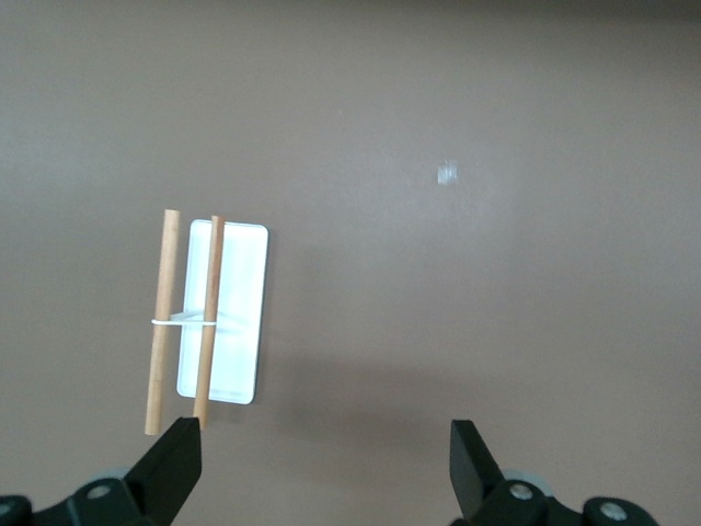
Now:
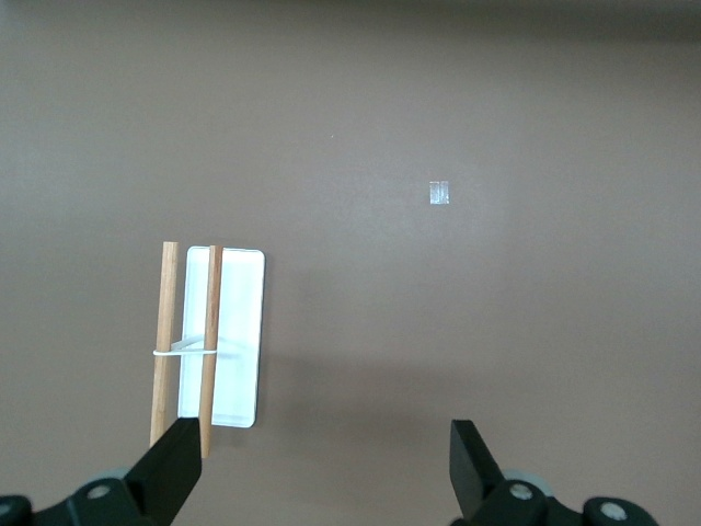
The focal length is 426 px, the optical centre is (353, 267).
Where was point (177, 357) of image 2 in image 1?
[177, 327]
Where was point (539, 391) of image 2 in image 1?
[542, 378]
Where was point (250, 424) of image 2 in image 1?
[248, 401]
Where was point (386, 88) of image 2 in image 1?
[396, 64]
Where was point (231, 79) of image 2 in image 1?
[239, 51]
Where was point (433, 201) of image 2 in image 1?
[440, 180]
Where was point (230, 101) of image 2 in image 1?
[238, 73]
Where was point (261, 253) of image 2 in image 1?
[264, 228]
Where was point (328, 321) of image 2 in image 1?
[330, 300]
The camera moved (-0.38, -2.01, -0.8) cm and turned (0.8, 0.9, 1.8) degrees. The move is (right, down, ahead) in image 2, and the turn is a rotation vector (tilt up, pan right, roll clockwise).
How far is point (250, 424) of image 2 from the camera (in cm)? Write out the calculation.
Match in image 1: (248, 401)
Lens distortion: small
Without the rotation = (248, 401) rotated by (-0.8, -0.9, -1.8) degrees = (245, 411)
Shift in y = 411 - 424 = -13 px
Pixels from centre = 411 - 267 = 144 px
Depth = (focal length * move down - pixels from centre * move ahead) / shift = (426 * (-2.01) - 144 * (-0.8)) / (-13) = (-856.26 - (-115.2)) / (-13) = -741.06 / (-13) = 57.0 cm
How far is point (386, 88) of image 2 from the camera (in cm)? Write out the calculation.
Match in image 1: (396, 64)
Lens distortion: small
Without the rotation = (396, 64) rotated by (-0.8, -0.9, -1.8) degrees = (383, 70)
Shift in y = 70 - 88 = -18 px
Pixels from centre = 70 - 267 = -197 px
Depth = (focal length * move down - pixels from centre * move ahead) / shift = (426 * (-2.01) - (-197) * (-0.8)) / (-18) = (-856.26 - 157.6) / (-18) = -1013.86 / (-18) = 56.3 cm
